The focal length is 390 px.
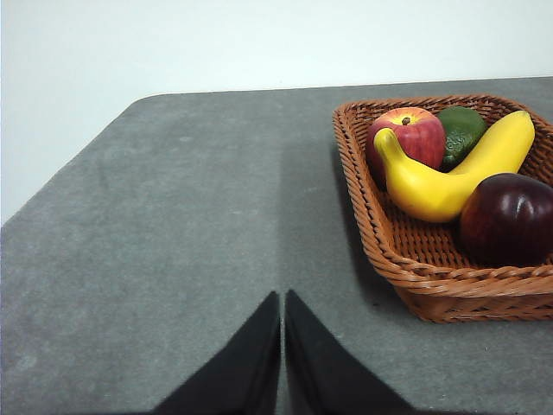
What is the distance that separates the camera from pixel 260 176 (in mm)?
431

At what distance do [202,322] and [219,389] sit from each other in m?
0.200

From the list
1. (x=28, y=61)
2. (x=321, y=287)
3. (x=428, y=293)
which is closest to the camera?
(x=428, y=293)

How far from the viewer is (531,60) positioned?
2.242 feet

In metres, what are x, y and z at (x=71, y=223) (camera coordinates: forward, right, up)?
(0.369, -0.198, -0.014)

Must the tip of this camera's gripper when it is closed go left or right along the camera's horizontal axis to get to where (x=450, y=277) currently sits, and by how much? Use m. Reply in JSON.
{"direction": "right", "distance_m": 0.087}

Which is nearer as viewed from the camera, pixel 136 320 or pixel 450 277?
pixel 450 277

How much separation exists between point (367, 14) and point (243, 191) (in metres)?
0.418

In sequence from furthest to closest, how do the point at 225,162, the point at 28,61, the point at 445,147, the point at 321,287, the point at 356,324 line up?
the point at 28,61 → the point at 225,162 → the point at 445,147 → the point at 321,287 → the point at 356,324

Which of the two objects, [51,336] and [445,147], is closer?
[51,336]

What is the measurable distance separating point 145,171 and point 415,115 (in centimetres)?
29.7

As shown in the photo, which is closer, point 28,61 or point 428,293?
point 428,293

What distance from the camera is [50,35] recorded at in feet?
2.143

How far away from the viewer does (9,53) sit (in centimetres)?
66.6

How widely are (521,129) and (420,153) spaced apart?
0.099 meters

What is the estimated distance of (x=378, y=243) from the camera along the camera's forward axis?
9.08 inches

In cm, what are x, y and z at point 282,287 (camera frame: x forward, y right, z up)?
(28.7, 0.0, -5.8)

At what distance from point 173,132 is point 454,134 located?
1.202 feet

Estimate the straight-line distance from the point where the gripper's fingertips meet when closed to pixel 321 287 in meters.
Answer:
0.167

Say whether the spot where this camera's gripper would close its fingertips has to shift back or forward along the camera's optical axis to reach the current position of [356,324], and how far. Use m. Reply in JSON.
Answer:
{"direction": "forward", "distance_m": 0.134}

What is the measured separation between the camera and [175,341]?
0.826ft

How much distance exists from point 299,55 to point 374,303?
0.517m

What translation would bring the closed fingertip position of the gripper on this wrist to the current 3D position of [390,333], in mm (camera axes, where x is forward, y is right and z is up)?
(126, 67, -50)

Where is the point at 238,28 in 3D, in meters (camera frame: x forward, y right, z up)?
(0.648, -0.074, 0.294)

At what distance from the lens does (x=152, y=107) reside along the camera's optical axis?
2.172ft

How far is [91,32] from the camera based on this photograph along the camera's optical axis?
2.139ft

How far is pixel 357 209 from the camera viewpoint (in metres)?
0.265
